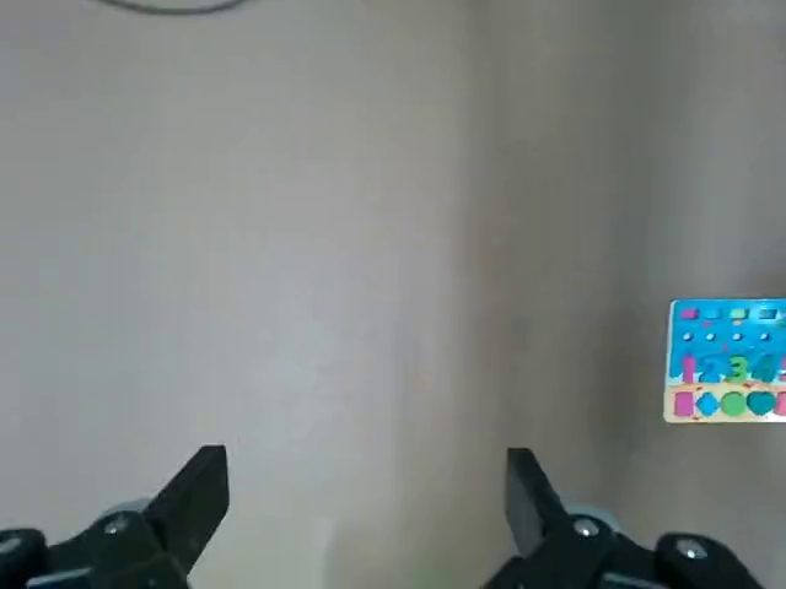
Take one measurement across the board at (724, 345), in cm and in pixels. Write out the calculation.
Physical size ≈ 17.7 cm
Endpoints: (724, 300), (724, 422)
Size in the image = 422 − 300 = 122 px
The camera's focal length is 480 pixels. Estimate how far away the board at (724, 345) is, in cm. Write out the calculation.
Depth = focal length × physical size ÷ size in the image = 480 × 17.7 ÷ 122 = 69.6 cm
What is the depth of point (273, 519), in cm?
69.7
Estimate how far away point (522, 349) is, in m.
0.668
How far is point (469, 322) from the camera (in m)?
0.664
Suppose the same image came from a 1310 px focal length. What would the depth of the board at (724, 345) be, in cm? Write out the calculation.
Depth = focal length × physical size ÷ size in the image = 1310 × 17.7 ÷ 122 = 190.1 cm
